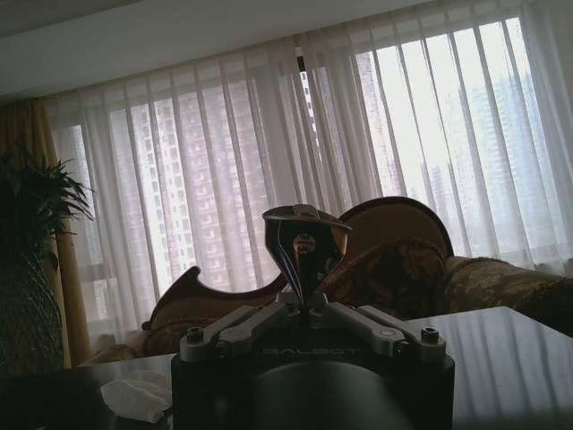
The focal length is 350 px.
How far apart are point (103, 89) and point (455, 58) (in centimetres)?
249.5

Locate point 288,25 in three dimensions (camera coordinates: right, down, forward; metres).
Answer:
(0.032, -1.172, 2.126)

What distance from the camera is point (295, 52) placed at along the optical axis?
2439mm

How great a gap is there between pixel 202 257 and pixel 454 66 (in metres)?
2.134

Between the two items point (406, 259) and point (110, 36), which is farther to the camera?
point (110, 36)

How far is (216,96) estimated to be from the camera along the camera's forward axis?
247.8cm

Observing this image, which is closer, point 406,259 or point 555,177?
point 406,259

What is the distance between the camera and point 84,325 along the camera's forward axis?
8.189ft

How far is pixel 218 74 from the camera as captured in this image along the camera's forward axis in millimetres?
2480

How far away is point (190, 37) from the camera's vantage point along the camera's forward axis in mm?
2049

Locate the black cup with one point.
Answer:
(304, 243)

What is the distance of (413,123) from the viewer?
2.338 m

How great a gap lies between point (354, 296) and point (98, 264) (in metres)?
1.975

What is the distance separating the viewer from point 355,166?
2.375 meters

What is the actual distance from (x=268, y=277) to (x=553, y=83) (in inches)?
88.11

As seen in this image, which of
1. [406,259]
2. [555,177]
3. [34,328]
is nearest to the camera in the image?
[406,259]

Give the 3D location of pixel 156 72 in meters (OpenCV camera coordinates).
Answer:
(-0.927, -1.058, 2.533)

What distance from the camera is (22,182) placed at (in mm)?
1748
